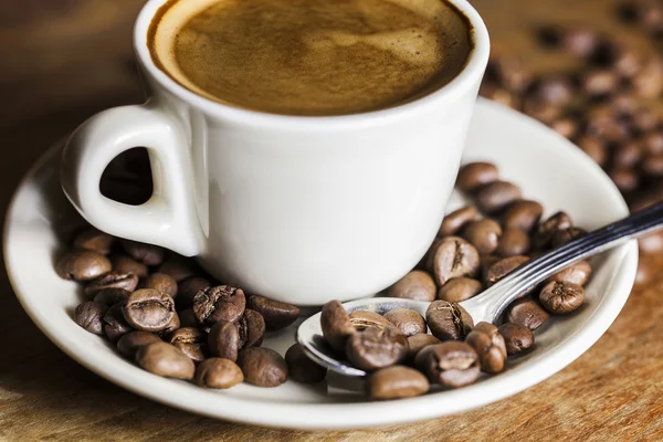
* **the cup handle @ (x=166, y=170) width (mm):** 25
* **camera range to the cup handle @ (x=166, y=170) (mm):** 239
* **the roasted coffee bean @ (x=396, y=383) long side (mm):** 11
